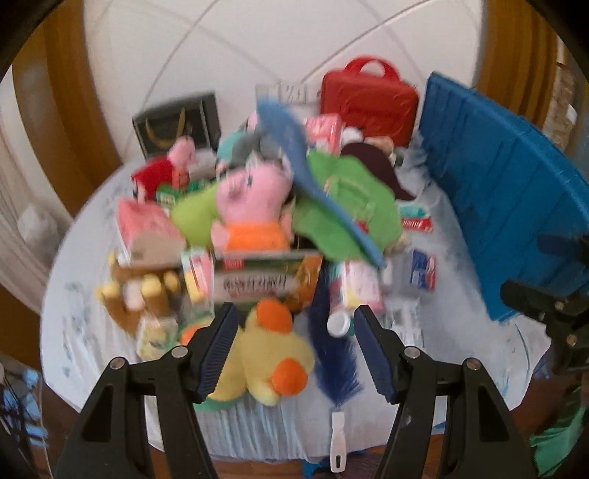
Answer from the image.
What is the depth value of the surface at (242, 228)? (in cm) 28.8 centimeters
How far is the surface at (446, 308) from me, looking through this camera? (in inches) 12.6 inches
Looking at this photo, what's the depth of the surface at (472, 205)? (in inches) 12.5 inches
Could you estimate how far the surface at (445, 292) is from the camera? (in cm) 33.8 centimeters
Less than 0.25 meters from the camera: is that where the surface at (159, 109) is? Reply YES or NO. NO
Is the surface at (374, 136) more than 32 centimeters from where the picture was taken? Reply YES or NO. YES
